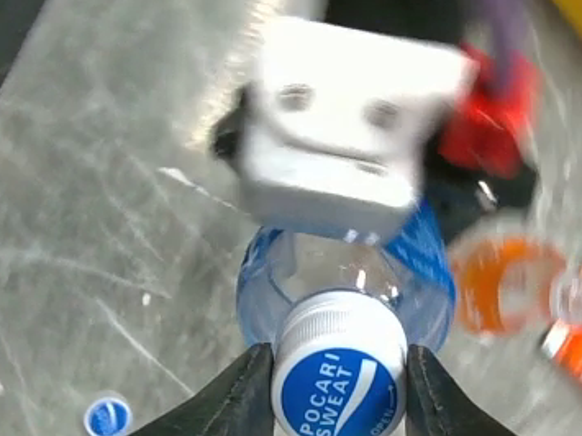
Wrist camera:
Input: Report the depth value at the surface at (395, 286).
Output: 178 mm
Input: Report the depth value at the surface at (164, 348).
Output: 457 mm
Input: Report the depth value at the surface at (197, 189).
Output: 465 mm
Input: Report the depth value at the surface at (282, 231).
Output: 178 mm
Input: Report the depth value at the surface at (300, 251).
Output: 176 mm
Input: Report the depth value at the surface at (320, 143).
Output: 147 mm
